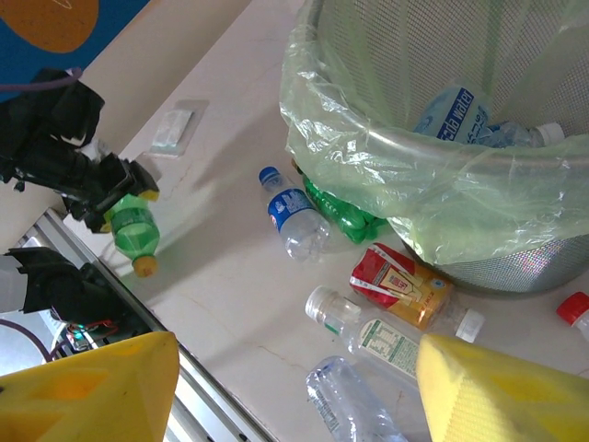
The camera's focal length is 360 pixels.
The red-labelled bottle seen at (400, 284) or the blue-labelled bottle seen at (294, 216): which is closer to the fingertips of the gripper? red-labelled bottle
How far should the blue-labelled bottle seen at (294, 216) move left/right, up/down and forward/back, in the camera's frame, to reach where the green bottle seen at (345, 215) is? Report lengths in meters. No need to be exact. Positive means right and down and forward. [+0.06, +0.00, -0.01]
